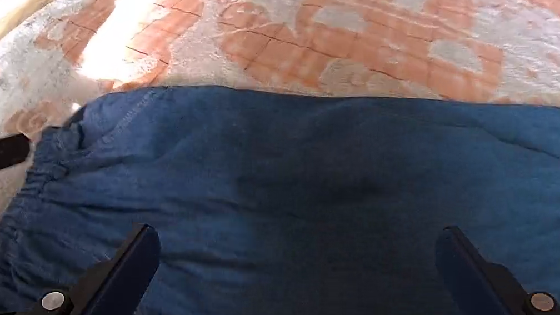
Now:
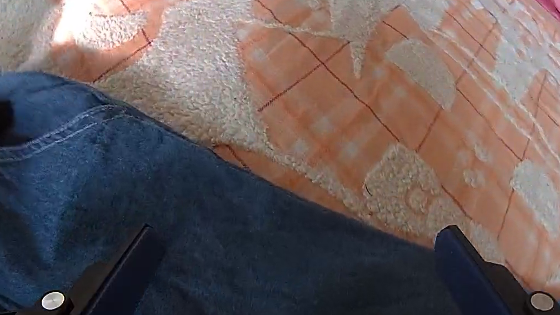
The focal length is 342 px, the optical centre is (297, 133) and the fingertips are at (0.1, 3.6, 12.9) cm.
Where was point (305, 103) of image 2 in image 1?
[270, 59]
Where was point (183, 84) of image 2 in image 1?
[196, 73]
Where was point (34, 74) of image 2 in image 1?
[104, 97]
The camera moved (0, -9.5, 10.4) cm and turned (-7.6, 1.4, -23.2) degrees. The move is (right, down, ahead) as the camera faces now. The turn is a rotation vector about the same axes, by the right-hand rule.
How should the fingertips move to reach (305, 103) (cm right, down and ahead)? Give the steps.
Match in image 1: (270, 59)
Lens distortion: small
With the camera's turn undone = (270, 59) rotated by (7.6, -1.4, 23.2) degrees = (303, 4)
Shift in y = 4 − 103 = -99 px
Pixels from centre = 4 − 133 = -129 px
Depth = (focal length × move down − pixels from centre × move ahead) ÷ shift = (342 × (-9.5) − (-129) × 10.4) ÷ (-99) = (-3249 − (-1341.6)) ÷ (-99) = -1907.4 ÷ (-99) = 19.3 cm
Right of the camera = (x − centre x) × depth ÷ focal length = (305 − 297) × 19.3 ÷ 342 = 0.5 cm
Down from the camera = (y − centre y) × depth ÷ focal length = (103 − 133) × 19.3 ÷ 342 = -1.7 cm
Offset = (right, down, depth) − fingertips = (0.5, -1.7, 19.3) − (0.1, 3.6, 12.9) = (0.4, -5.3, 6.4) cm
Would the fingertips close on that exact spot? no
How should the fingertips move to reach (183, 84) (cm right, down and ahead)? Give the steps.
Match in image 1: (196, 73)
Lens distortion: small
With the camera's turn undone = (196, 73) rotated by (7.6, -1.4, 23.2) degrees = (226, -13)
Shift in y = -13 − 84 = -97 px
Pixels from centre = -13 − 133 = -146 px
Depth = (focal length × move down − pixels from centre × move ahead) ÷ shift = (342 × (-9.5) − (-146) × 10.4) ÷ (-97) = (-3249 − (-1518.4)) ÷ (-97) = -1730.6 ÷ (-97) = 17.8 cm
Right of the camera ≈ -6.3 cm
Down from the camera ≈ -2.7 cm
Offset = (right, down, depth) − fingertips = (-6.3, -2.7, 17.8) − (0.1, 3.6, 12.9) = (-6.4, -6.3, 4.9) cm
Would the fingertips close on that exact spot? no
